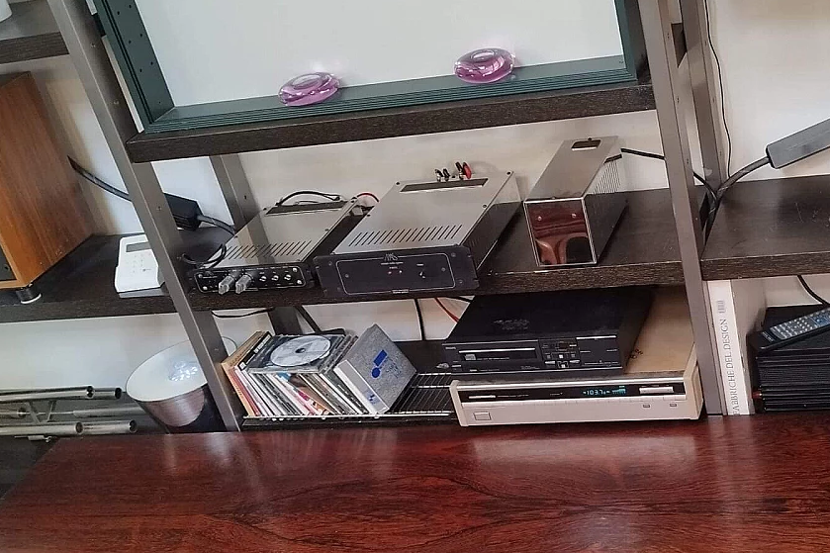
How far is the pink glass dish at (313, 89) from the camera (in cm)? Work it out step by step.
Opposite edges: (278, 96), (340, 83)
Real size across the view ≈ 9.1 cm
Size in the image = √((340 - 278)² + (96 - 83)²) = 63 px
Focal length ≈ 1230 px
Distance = focal length × real size / size in the image = 1230 × 9.1 / 63 = 177.7 cm
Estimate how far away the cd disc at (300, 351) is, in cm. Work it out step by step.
Opposite edges: (270, 355), (331, 347)
Real size across the view ≈ 10.4 cm
Size in the image = √((331 - 270)² + (355 - 347)²) = 62 px
Distance = focal length × real size / size in the image = 1230 × 10.4 / 62 = 206.3 cm
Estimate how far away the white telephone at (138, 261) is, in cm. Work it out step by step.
Opposite edges: (138, 234), (138, 294)
Real size across the view ≈ 10.0 cm
Size in the image = 294 - 234 = 60 px
Distance = focal length × real size / size in the image = 1230 × 10.0 / 60 = 205.0 cm
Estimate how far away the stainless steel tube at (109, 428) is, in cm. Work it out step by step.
Opposite edges: (74, 429), (137, 426)
Real size across the view ≈ 11.7 cm
Size in the image = √((137 - 74)² + (429 - 426)²) = 63 px
Distance = focal length × real size / size in the image = 1230 × 11.7 / 63 = 228.4 cm
